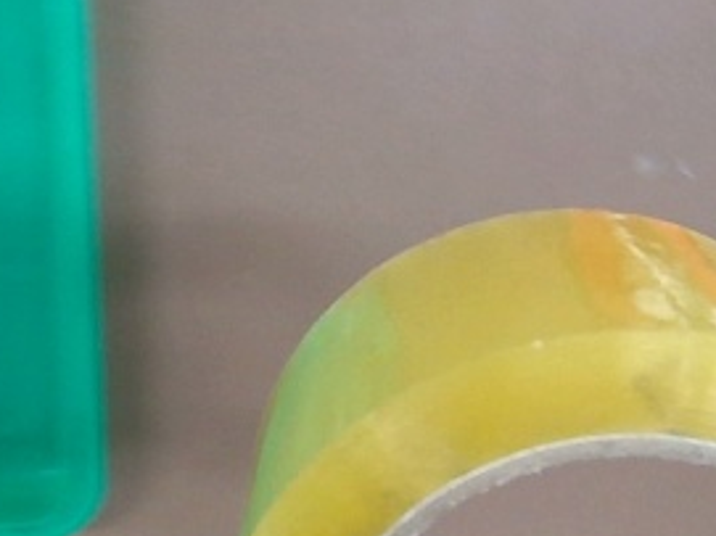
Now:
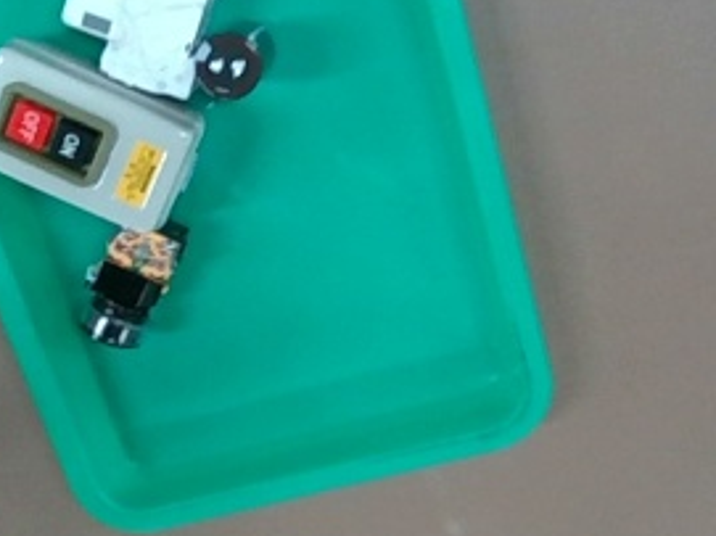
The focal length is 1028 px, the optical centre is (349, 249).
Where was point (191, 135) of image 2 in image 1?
out of view
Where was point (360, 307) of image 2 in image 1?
out of view
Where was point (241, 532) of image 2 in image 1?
out of view
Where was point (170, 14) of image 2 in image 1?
out of view
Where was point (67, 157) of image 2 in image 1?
out of view
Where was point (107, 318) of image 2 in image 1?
out of view
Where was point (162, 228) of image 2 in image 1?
out of view
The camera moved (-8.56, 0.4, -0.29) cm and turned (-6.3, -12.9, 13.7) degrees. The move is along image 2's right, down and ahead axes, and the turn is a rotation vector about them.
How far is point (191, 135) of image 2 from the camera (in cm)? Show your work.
Match in image 1: out of view, so can't triangulate
Depth: about 47.2 cm
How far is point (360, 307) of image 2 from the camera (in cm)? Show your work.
Match in image 1: out of view, so can't triangulate
Depth: about 54.7 cm
